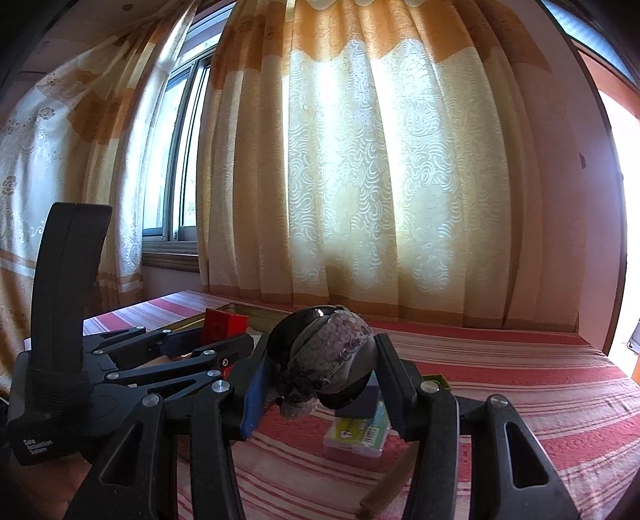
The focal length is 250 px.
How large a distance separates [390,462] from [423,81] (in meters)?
0.676

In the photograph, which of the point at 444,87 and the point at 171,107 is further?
the point at 171,107

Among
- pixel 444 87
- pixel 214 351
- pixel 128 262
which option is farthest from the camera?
pixel 128 262

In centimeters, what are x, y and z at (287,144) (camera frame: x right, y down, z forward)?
(-8.9, -32.5, 54.2)

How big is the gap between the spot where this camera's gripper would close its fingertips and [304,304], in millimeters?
476

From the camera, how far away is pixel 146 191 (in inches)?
36.08

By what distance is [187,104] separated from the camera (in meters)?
0.792

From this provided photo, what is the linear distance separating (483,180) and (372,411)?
499 millimetres

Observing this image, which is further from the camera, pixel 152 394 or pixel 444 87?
pixel 444 87

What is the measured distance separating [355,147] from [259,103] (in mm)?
305

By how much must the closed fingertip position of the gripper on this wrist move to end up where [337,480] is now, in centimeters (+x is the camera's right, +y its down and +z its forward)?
(1.0, 13.3, 2.1)

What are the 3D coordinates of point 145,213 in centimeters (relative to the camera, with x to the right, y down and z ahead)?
(-89.5, -31.4, 96.4)

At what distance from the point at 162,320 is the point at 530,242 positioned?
0.824 m

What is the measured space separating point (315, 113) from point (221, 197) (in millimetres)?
335

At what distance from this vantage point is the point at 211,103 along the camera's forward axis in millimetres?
591

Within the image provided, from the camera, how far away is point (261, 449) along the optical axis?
0.592 ft

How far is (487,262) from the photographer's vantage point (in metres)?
0.449

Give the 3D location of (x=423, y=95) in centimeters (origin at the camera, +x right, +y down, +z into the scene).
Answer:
(22.3, -40.0, 40.4)

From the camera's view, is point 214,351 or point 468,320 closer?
point 214,351

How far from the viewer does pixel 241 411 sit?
0.217 ft

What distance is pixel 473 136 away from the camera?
410 millimetres

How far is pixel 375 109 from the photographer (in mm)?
445

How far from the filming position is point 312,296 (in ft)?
1.931

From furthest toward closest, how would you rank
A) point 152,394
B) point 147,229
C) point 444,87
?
point 147,229 → point 444,87 → point 152,394

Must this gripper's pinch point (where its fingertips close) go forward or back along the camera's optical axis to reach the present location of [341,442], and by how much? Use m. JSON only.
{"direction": "forward", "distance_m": 0.043}

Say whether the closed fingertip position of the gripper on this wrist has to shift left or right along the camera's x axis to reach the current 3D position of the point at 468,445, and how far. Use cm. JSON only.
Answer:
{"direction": "right", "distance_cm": 14.4}

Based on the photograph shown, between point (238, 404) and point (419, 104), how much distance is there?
1.945ft
